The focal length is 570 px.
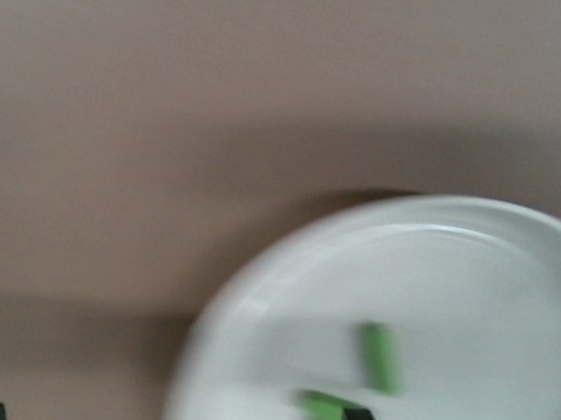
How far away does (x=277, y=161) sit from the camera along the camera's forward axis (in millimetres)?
223

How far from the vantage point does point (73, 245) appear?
221 mm

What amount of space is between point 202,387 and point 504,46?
0.176 m

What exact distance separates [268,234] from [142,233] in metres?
0.051

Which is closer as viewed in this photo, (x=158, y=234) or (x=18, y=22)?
(x=18, y=22)

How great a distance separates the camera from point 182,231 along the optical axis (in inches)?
8.87

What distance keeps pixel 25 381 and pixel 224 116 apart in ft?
0.470

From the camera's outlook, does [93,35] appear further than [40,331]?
No

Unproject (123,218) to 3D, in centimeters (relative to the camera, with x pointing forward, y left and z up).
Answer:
(22.1, 6.2, -0.4)

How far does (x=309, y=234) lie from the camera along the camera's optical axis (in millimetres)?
210

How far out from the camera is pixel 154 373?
0.790 ft

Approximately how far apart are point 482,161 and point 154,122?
0.129 m

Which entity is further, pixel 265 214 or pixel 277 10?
pixel 265 214

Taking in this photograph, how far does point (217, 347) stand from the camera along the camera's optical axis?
0.222 meters

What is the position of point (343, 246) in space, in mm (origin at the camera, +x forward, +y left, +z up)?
(222, -24, -14)

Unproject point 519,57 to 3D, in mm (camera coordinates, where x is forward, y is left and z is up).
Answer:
(224, -89, 57)

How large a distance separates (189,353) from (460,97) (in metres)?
0.151

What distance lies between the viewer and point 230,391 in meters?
0.236

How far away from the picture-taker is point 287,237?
22.7cm

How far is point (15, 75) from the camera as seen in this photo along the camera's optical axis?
201 millimetres

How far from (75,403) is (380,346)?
13.4 cm
